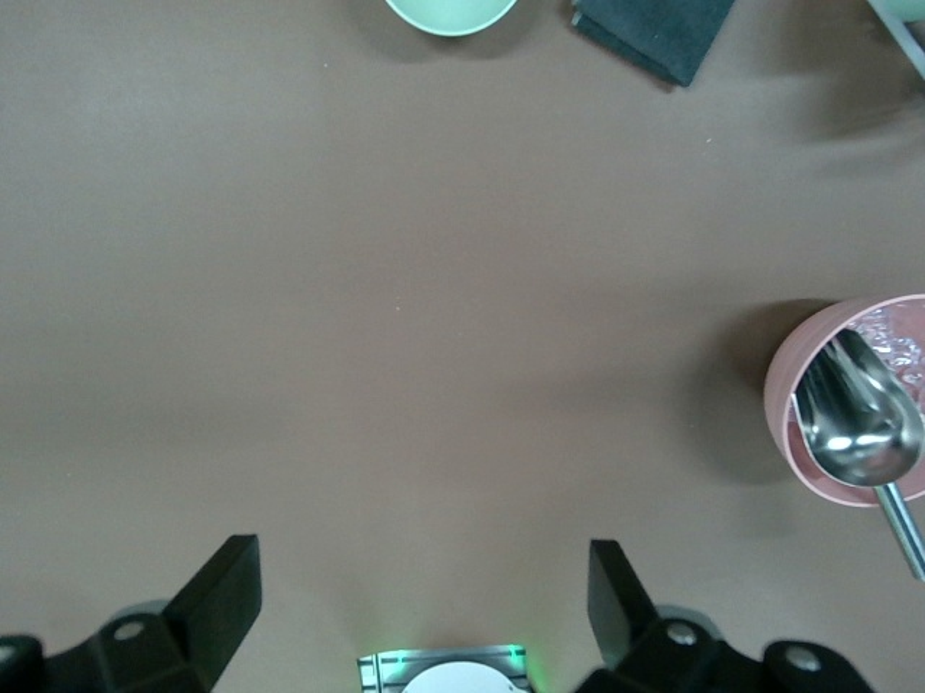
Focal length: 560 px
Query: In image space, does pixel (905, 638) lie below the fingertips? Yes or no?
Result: yes
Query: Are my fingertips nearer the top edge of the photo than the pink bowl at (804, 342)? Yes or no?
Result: no
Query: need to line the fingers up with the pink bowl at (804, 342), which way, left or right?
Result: right
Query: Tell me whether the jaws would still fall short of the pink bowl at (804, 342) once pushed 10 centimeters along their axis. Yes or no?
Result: yes
